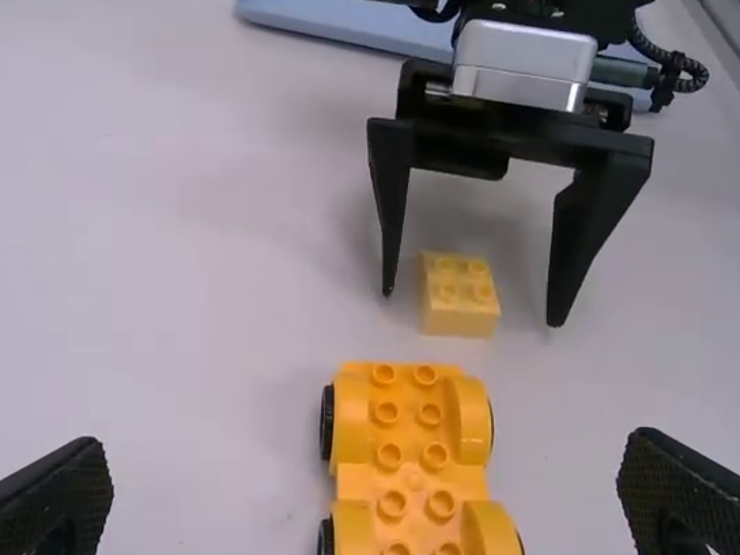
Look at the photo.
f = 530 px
Let's figure out how wide the small yellow block seen at (x=461, y=299) is. Measure in centimeters. Answer in JSON.
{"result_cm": 3.3}

Estimate the distance from the camera to the small yellow block seen at (x=461, y=299). Measure in centimeters. Answer in JSON.
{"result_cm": 24.0}

